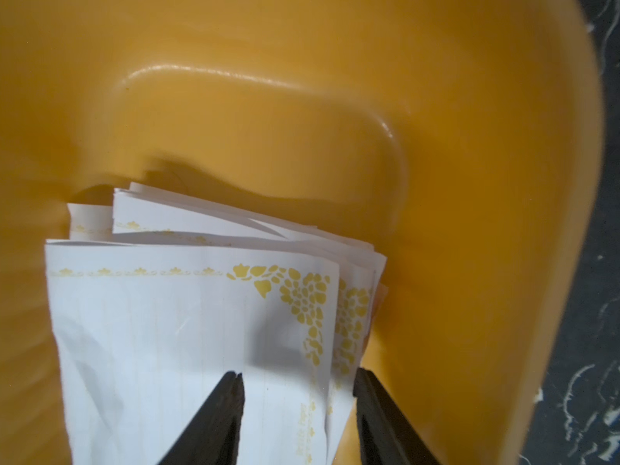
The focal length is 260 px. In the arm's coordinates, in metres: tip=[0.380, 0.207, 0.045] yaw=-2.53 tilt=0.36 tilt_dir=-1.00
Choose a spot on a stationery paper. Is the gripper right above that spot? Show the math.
Stationery paper: pixel (181, 313)
Going straight down, the gripper lands at: (302, 377)
Error right in the image ≈ -0.046 m
Error up in the image ≈ 0.023 m
Image right, in the arm's axes = (cos(yaw), sin(yaw)) = (cos(-2.53), sin(-2.53)) = (-0.819, -0.574)
Image up, in the arm's axes = (-sin(yaw), cos(yaw)) = (0.574, -0.819)
Move = error right × image right + error up × image up = -0.046 × (-0.819, -0.574) + 0.023 × (0.574, -0.819) = (0.051, 0.008) m
Target = tip + move = (0.380, 0.207) + (0.051, 0.008) = (0.431, 0.215) m
Length of the move = √(0.051² + 0.008²) = 0.052 m
Lined up (within 0.02 m)? 0.052 ≥ 0.02, so no
